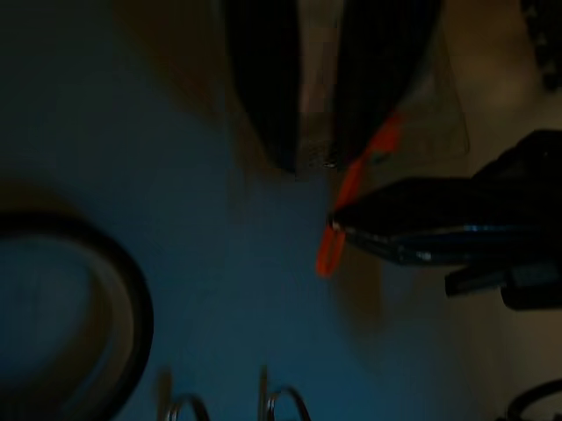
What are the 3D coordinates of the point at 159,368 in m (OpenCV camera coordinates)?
(-0.036, 0.045, 0.102)

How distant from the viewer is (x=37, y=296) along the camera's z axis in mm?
84

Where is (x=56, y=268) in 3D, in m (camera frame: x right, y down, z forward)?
(-0.057, 0.013, 0.087)

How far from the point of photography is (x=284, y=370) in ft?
0.475

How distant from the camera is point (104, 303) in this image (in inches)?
3.69

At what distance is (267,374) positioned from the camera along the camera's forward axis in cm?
13.7

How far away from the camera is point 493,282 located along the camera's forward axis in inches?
4.95

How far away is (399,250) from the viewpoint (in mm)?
118

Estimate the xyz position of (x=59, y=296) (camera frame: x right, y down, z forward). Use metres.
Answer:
(-0.056, 0.020, 0.087)

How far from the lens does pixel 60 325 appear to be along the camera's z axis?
8.7 centimetres

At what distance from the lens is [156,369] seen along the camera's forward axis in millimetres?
101

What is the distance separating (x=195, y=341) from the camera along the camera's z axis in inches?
4.46
